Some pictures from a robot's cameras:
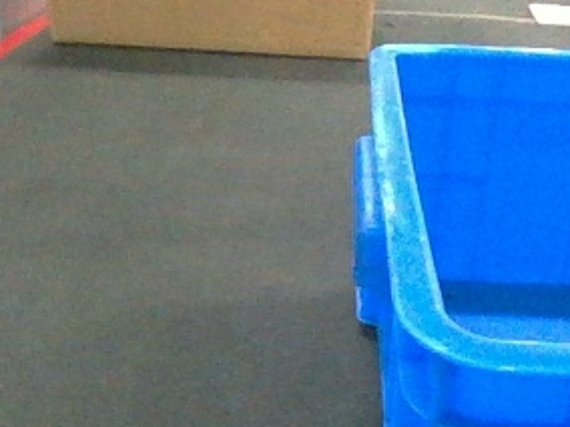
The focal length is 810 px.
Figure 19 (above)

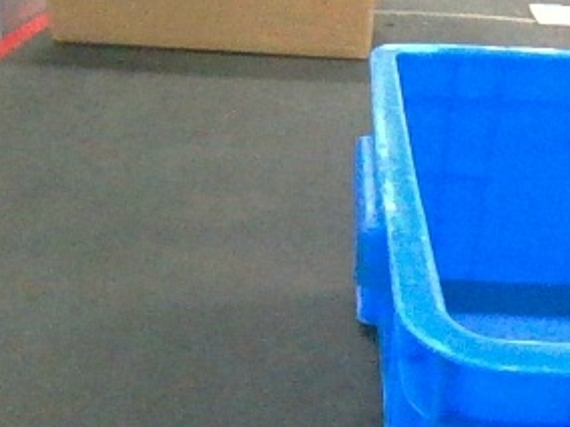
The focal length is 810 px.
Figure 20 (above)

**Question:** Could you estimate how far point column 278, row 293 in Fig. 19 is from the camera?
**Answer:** Looks like 56.8cm.

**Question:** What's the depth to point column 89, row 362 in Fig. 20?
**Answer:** That's 49.2cm.

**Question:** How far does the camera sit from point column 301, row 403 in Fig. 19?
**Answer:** It's about 45.2cm away.

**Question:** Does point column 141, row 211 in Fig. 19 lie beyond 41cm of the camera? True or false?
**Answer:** True

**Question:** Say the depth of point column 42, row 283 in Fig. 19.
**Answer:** The camera is 58.1cm from point column 42, row 283 in Fig. 19.

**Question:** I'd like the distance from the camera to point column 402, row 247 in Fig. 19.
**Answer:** Looks like 26.5cm.

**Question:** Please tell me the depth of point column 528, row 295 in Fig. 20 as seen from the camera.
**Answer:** The camera is 53.8cm from point column 528, row 295 in Fig. 20.

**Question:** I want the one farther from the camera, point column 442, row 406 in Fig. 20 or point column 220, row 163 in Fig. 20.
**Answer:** Point column 220, row 163 in Fig. 20 is farther.

